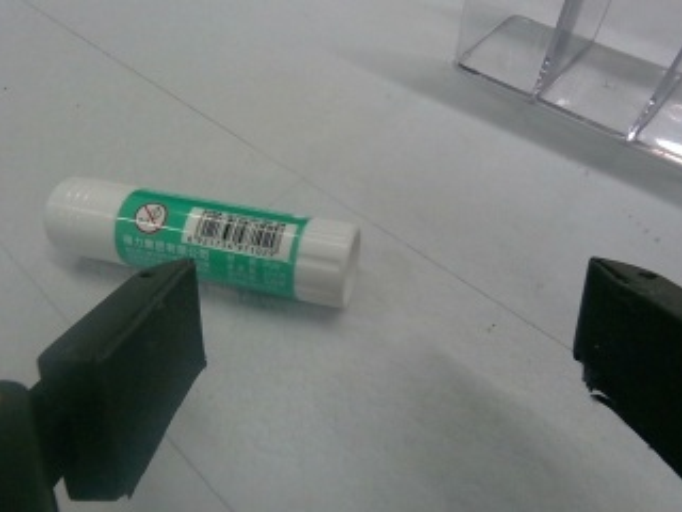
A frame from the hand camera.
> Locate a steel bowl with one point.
not in view
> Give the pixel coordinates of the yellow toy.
no yellow toy in this image
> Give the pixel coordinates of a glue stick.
x=201, y=242
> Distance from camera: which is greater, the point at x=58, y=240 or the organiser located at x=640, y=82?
the organiser located at x=640, y=82
